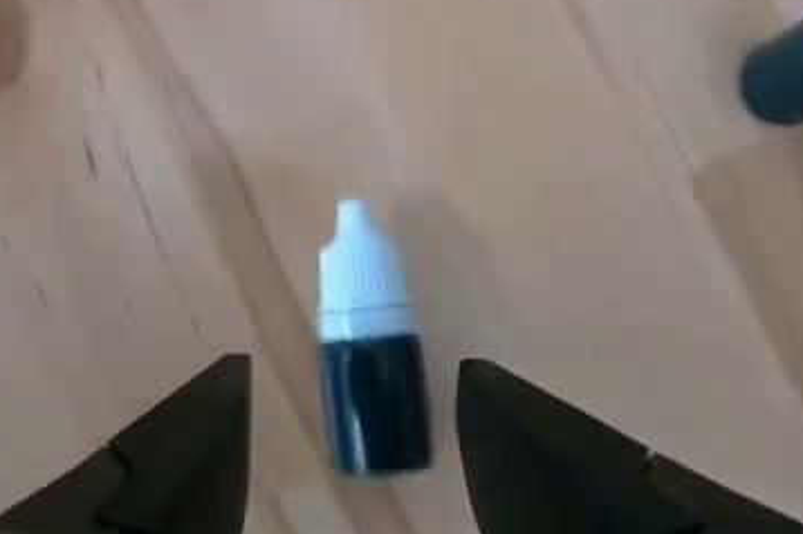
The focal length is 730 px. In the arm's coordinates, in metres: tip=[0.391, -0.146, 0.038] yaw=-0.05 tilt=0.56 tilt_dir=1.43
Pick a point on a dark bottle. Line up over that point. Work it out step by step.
Dark bottle: pixel (368, 362)
Where the gripper would land: (356, 399)
Offset right in the picture ~ 0.002 m
Offset up in the picture ~ 0.006 m
Picture right, in the arm's axes = (cos(yaw), sin(yaw)) = (cos(-0.05), sin(-0.05)) = (0.999, -0.050)
Picture up, in the arm's axes = (-sin(yaw), cos(yaw)) = (0.050, 0.999)
Move = offset right * picture right + offset up * picture up = 0.002 * (0.999, -0.050) + 0.006 * (0.050, 0.999) = (0.002, 0.006) m
Target = tip + move = (0.391, -0.146) + (0.002, 0.006) = (0.393, -0.140) m
Distance to move = sqrt(0.002**2 + 0.006**2) = 0.006 m
Already lined up (within 0.02 m)? 0.006 < 0.02, so yes
